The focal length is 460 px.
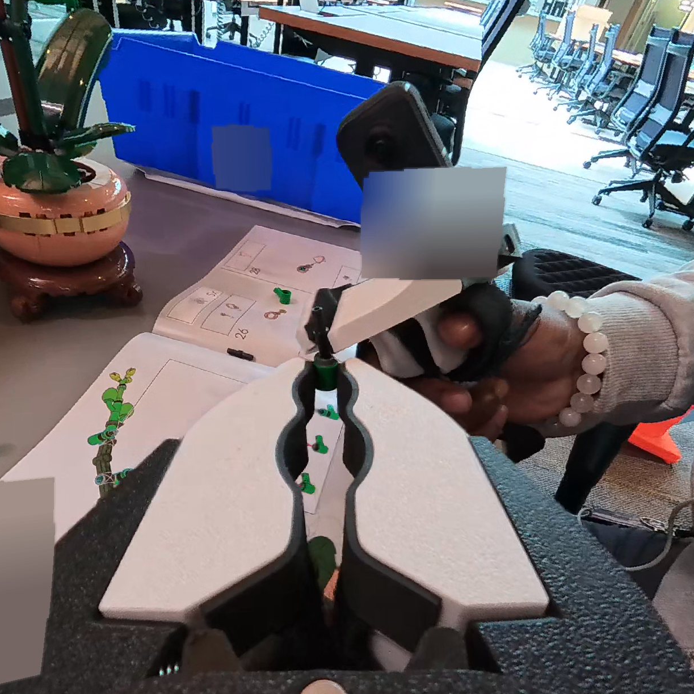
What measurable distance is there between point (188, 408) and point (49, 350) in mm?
90

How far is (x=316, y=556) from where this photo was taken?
0.182 m

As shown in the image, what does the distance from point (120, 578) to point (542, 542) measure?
0.065 metres

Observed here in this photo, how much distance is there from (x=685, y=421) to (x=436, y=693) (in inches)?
75.52

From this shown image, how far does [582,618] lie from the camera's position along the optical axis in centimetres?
6.0

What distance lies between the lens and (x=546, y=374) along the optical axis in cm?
24.6

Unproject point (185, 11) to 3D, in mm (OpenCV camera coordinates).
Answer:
(-1159, -2344, 3458)

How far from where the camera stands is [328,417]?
24.9cm

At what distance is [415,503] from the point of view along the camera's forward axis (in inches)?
3.07

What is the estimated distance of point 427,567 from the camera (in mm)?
66

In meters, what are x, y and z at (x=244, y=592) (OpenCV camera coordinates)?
(-0.015, 0.036, 0.062)

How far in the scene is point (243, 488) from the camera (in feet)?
0.264

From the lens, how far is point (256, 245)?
403 mm

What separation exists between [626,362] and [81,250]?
0.316m

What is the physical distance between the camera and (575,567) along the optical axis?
0.221ft

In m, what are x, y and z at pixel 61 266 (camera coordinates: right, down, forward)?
(-0.169, -0.046, 0.267)
